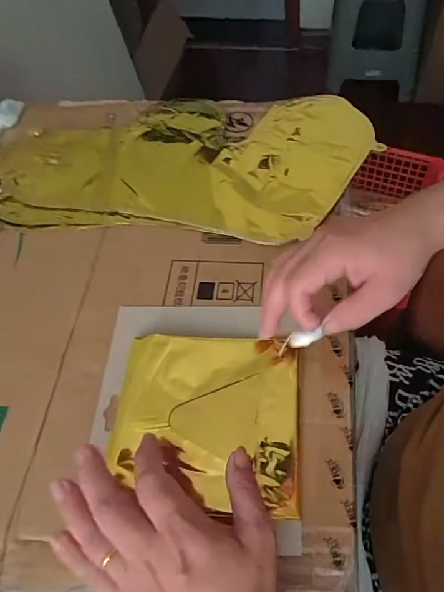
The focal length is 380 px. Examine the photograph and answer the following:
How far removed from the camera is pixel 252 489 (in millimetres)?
245

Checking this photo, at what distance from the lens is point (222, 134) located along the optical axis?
0.47 m

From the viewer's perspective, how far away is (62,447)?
0.32 meters

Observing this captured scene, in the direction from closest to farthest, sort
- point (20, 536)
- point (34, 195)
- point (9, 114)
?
point (20, 536) → point (34, 195) → point (9, 114)

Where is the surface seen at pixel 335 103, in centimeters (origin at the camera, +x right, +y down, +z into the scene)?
(14.4, -23.9, 46.3)

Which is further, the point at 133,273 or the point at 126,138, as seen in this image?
the point at 126,138

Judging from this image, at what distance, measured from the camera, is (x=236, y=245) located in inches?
15.16

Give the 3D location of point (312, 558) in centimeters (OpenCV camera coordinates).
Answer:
(6.4, 18.3, 24.9)

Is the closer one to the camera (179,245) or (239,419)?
(239,419)

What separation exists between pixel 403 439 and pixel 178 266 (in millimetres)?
286

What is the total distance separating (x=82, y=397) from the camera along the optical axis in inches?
13.48

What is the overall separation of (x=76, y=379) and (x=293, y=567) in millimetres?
230

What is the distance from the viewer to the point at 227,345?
32.3 cm

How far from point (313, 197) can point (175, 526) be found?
32.2cm

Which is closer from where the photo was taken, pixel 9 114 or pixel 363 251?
pixel 363 251

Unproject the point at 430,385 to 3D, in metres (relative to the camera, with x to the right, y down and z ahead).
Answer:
(0.248, 0.107, 0.408)

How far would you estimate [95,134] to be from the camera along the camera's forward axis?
0.50m

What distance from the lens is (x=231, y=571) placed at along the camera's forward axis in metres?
0.21

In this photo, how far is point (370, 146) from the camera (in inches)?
16.32

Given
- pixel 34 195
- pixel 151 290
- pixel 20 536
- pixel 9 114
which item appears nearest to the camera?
pixel 20 536

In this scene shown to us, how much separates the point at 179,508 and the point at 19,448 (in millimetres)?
166

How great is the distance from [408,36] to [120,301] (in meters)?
1.76

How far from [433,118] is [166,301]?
6.395 ft
